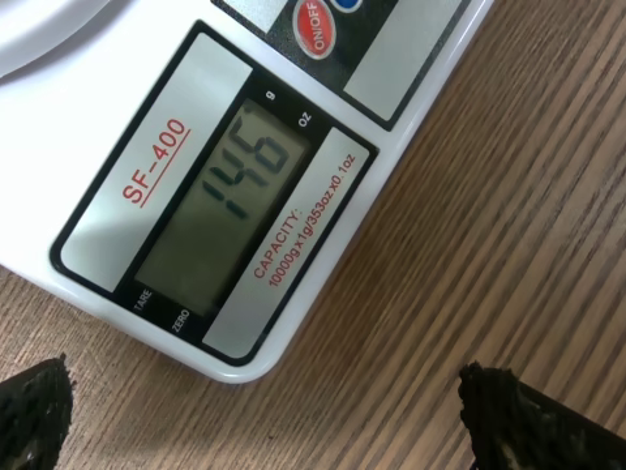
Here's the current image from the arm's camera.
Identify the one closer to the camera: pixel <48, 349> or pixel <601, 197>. pixel <48, 349>
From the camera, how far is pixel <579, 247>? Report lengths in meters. roughly 0.143 m
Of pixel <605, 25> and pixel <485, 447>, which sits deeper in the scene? pixel <605, 25>
